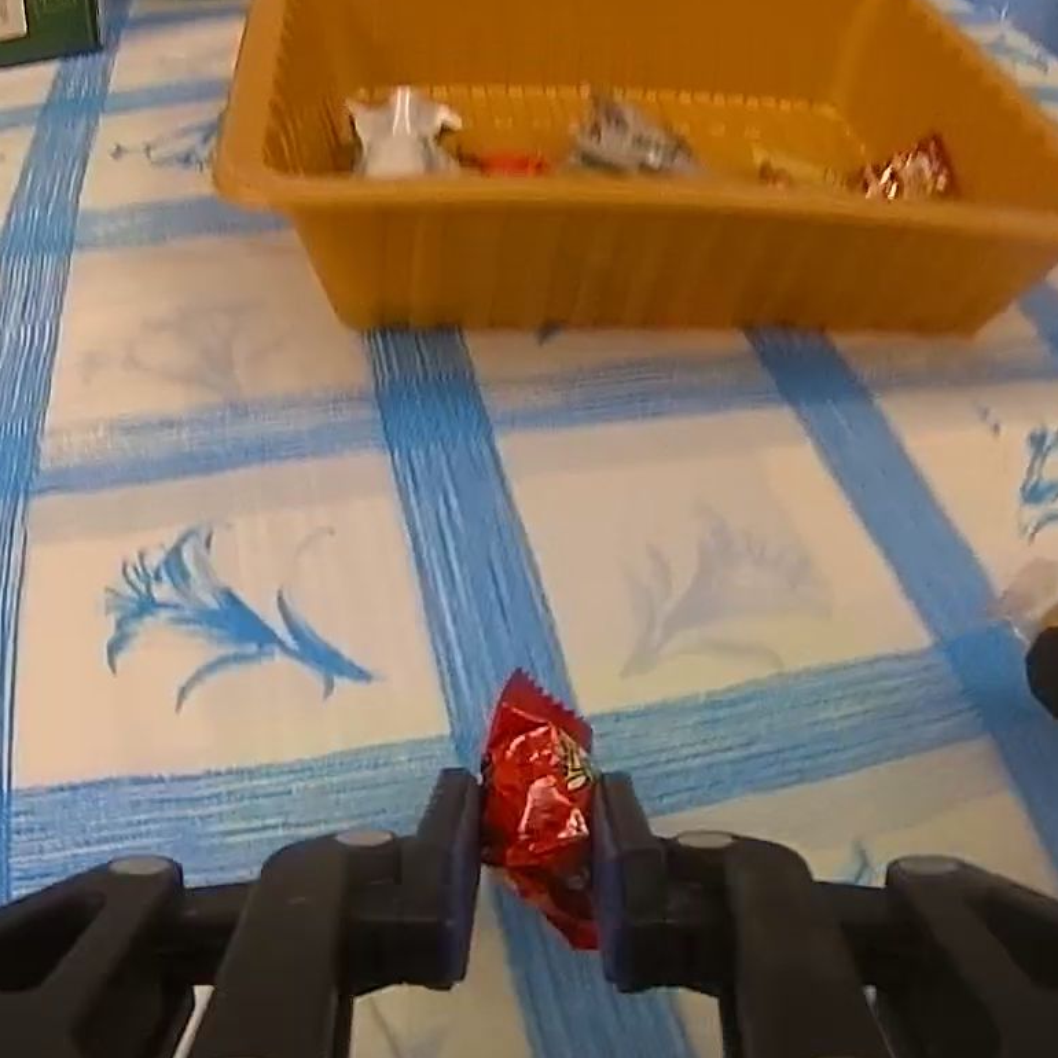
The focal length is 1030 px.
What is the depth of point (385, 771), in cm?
20.3
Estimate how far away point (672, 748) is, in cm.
21.3
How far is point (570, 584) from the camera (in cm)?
24.1
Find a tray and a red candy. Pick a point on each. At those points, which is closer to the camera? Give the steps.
Tray: pixel (709, 280), depth ≈ 28.7 cm
Red candy: pixel (542, 820), depth ≈ 15.1 cm
Depths: 15.1 < 28.7
Closer to the camera: red candy
